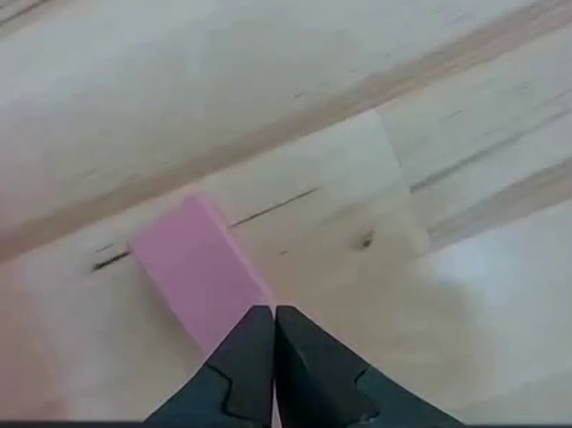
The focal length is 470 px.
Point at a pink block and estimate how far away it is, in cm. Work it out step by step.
Position in the image: (198, 266)
Endpoints: (166, 299), (240, 248)
Apparent size = √((240 − 166)² + (299 − 248)²) = 90 px
True size ≈ 2.6 cm
Distance from the camera = focal length × true size ÷ apparent size = 470 × 2.6 ÷ 90 = 13.6 cm
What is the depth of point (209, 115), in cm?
13.4
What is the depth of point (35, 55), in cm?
13.8
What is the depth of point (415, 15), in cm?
12.9
